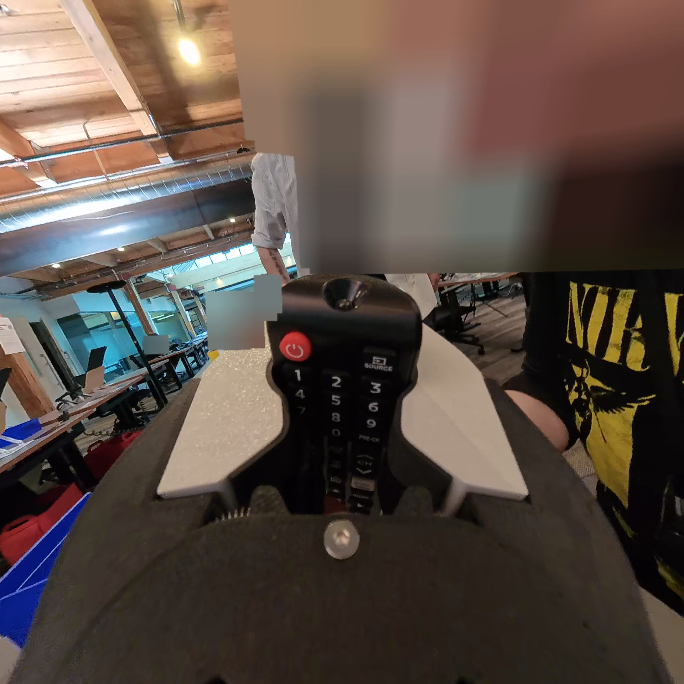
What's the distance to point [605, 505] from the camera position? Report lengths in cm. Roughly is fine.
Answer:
approximately 33 cm
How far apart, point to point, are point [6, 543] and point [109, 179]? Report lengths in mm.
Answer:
approximately 3429 mm
